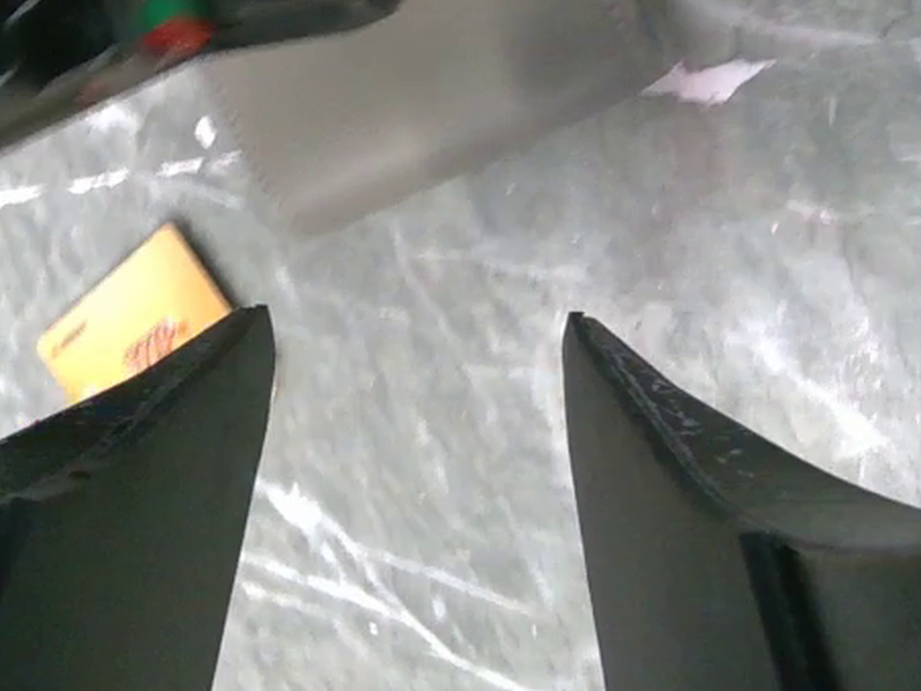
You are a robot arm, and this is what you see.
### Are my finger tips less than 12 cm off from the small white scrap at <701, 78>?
Yep.

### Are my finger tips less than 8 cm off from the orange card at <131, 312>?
Nope.

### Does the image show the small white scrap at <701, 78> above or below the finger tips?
Above.

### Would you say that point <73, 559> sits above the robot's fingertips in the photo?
Nope.

